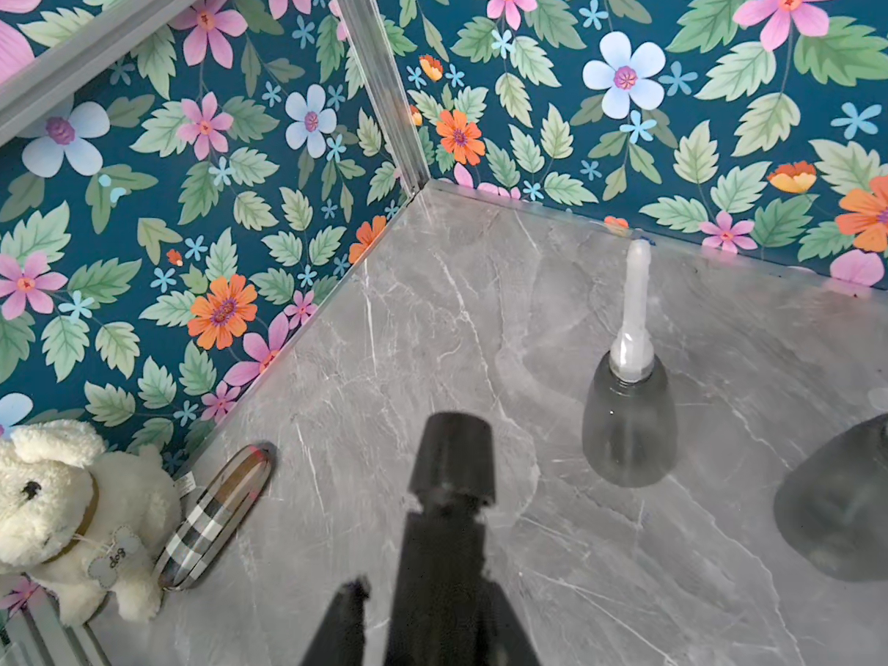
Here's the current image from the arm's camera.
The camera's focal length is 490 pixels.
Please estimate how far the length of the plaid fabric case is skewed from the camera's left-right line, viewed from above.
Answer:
~58°
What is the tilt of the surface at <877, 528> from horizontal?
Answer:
~83°
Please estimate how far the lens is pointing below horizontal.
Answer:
~51°
